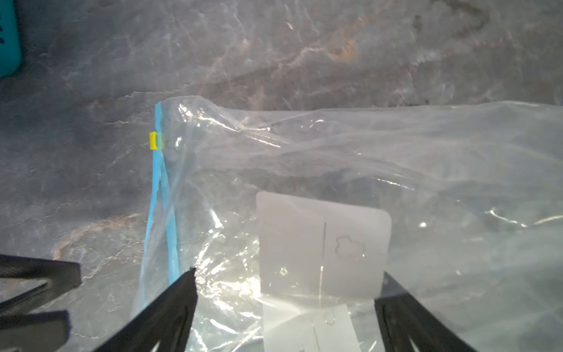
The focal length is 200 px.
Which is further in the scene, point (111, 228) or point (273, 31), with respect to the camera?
point (111, 228)

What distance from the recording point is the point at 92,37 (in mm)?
180

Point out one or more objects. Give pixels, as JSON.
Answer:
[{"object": "pale card", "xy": [305, 243]}]

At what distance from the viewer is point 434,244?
147 millimetres

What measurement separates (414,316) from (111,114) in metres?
0.249

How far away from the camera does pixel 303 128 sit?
157 millimetres

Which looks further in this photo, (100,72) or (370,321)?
(100,72)

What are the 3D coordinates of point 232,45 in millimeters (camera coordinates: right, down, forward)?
(-43, -96, 163)

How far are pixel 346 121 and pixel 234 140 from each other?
0.091 m

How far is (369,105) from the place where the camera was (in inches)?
5.92

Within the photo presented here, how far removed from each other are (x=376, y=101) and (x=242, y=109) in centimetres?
10.5

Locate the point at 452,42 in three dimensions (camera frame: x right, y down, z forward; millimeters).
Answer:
(121, -85, 142)

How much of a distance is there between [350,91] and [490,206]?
127 millimetres

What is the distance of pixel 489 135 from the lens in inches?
5.53

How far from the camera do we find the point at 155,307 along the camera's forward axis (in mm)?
69

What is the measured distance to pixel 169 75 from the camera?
0.171 m

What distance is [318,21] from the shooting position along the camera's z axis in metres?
0.154
